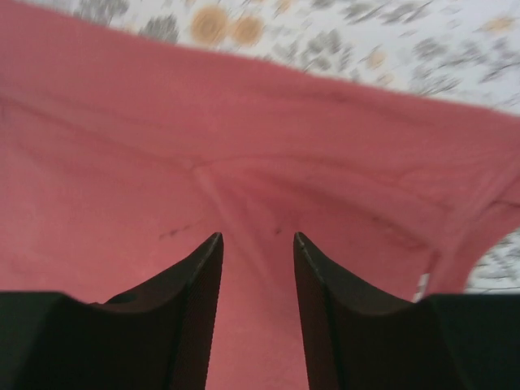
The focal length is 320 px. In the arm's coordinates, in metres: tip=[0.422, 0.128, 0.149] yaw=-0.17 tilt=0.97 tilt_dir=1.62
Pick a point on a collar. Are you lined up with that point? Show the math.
Collar: at (244, 187)
Where the gripper would land if lowered straight down: (306, 230)
Gap right in the picture ≈ -0.055 m
Gap up in the picture ≈ 0.038 m
Picture right, in the arm's axes = (cos(yaw), sin(yaw)) = (cos(-0.17), sin(-0.17)) = (0.986, -0.169)
Picture up, in the arm's axes = (-sin(yaw), cos(yaw)) = (0.169, 0.986)
Move = gap right × picture right + gap up × picture up = -0.055 × (0.986, -0.169) + 0.038 × (0.169, 0.986) = (-0.048, 0.047) m
Target = tip + move = (0.422, 0.128) + (-0.048, 0.047) = (0.374, 0.175) m
Distance to move = √((-0.048)² + 0.047²) = 0.067 m
Lined up (within 0.02 m)? 0.067 ≥ 0.02, so no
